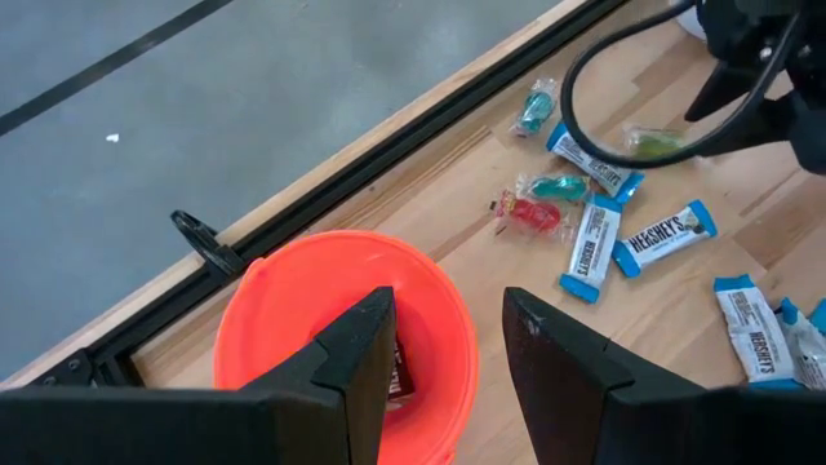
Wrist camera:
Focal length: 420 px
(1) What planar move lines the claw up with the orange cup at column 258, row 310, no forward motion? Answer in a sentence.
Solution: You'd go 0.109 meters to the left and 0.078 meters down.
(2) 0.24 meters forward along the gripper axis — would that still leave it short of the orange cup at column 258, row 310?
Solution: No
